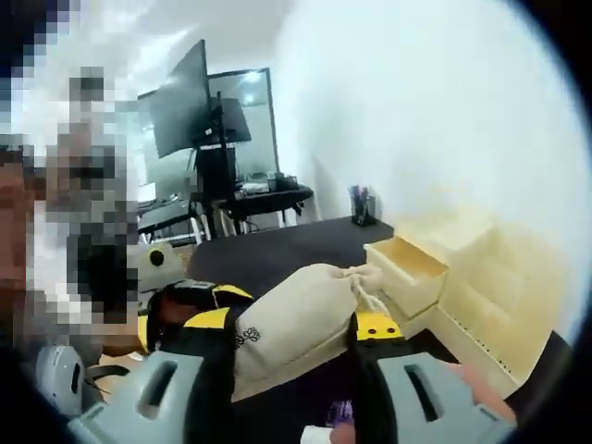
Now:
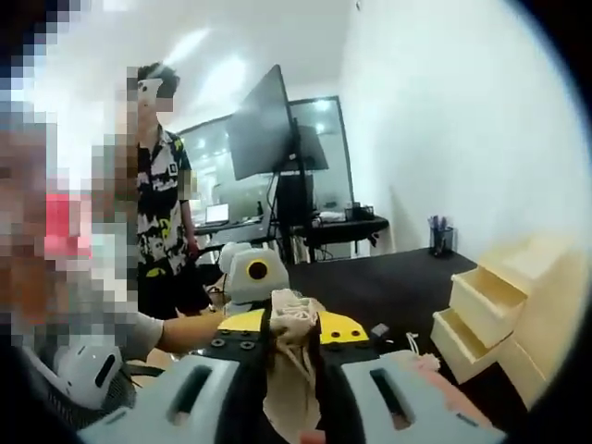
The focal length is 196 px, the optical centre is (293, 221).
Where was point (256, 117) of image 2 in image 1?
[177, 93]
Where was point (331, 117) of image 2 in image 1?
[260, 89]
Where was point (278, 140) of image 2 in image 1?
[197, 115]
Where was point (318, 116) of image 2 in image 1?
[247, 87]
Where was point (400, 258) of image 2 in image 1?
[322, 227]
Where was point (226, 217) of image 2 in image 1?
[153, 197]
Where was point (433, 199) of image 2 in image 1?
[356, 169]
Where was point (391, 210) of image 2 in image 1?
[316, 178]
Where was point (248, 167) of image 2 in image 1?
[169, 144]
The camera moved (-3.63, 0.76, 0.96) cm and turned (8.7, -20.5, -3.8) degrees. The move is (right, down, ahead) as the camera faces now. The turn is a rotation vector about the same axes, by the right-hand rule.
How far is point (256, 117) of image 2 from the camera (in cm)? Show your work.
Match in image 1: (177, 93)
Lens distortion: too large to triangulate
Estimated depth ≈ 71.3 cm
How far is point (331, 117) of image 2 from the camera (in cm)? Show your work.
Match in image 1: (260, 89)
Lens distortion: too large to triangulate
Estimated depth ≈ 241.2 cm
